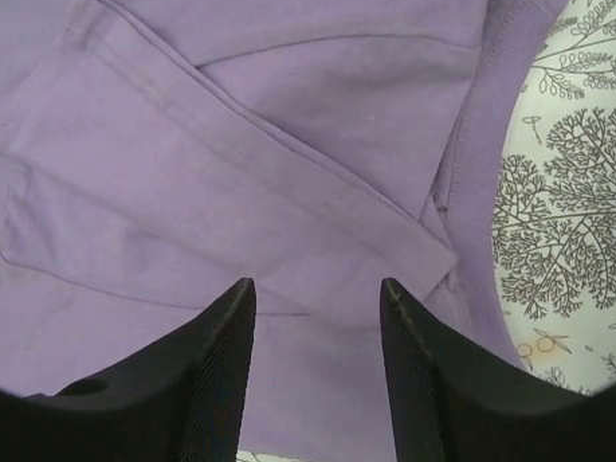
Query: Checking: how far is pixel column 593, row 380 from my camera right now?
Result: I'd estimate 21.6 cm.
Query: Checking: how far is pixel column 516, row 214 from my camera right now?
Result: I'd estimate 20.9 cm.
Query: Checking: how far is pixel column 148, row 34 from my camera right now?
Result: I'd estimate 22.9 cm.
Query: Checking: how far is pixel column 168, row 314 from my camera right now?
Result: I'd estimate 26.1 cm.
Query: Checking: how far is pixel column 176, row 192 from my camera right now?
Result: I'd estimate 24.4 cm.
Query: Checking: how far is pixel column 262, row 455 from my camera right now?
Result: I'd estimate 26.7 cm.
